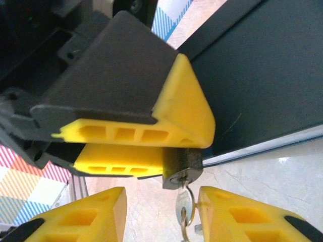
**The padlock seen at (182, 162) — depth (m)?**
0.087

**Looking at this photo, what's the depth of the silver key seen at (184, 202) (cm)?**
9.4

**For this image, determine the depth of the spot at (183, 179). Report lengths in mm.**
92

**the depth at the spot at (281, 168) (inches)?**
7.8

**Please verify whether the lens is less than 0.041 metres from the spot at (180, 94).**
No.

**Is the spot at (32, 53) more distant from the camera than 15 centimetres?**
No.

